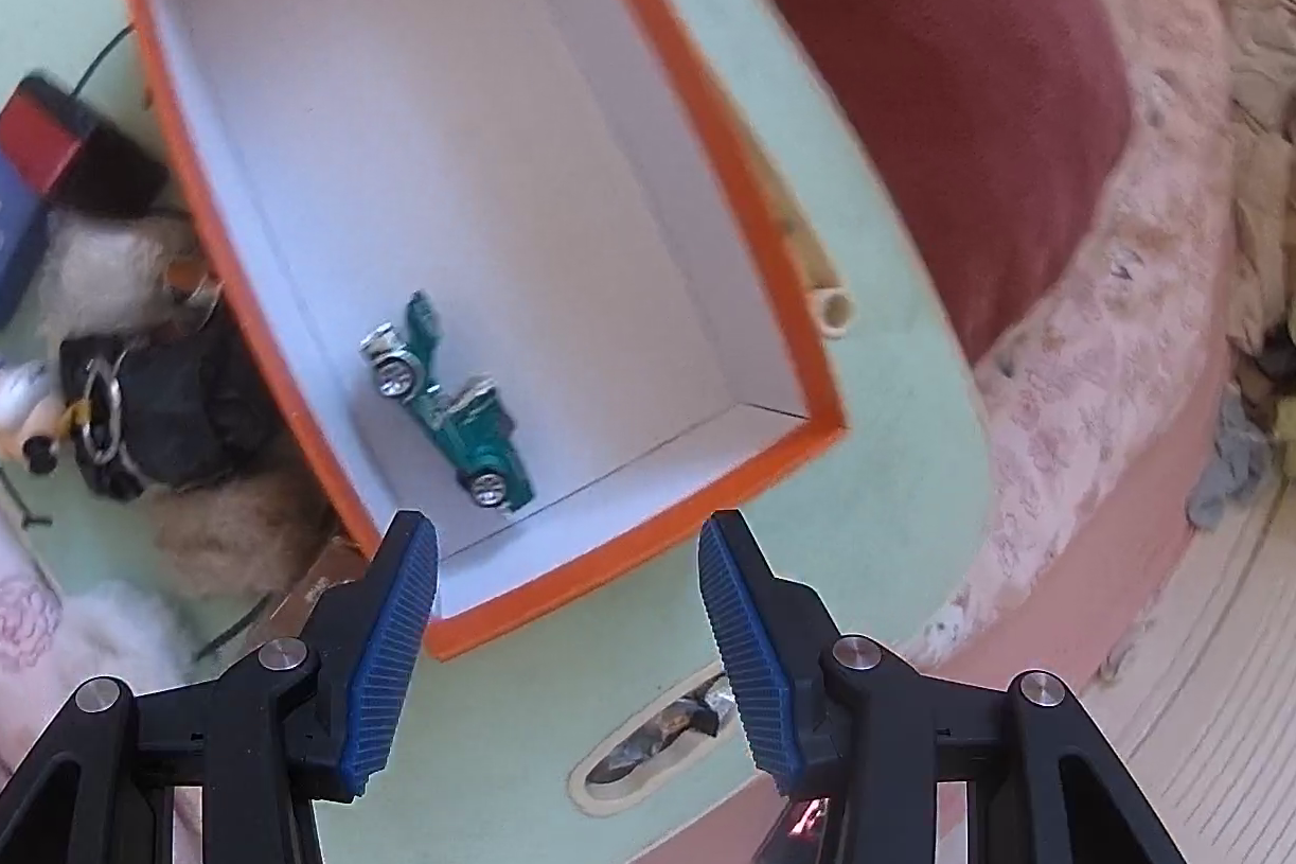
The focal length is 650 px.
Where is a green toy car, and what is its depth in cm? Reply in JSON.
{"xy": [469, 425], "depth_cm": 18.7}
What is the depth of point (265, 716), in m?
0.06
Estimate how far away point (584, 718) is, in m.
0.20
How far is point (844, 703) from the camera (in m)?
0.06
